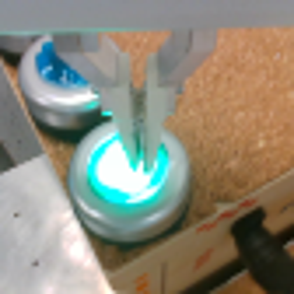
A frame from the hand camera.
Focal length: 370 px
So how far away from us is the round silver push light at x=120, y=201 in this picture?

About 18.3 cm

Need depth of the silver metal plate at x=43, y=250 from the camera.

About 64.5 cm

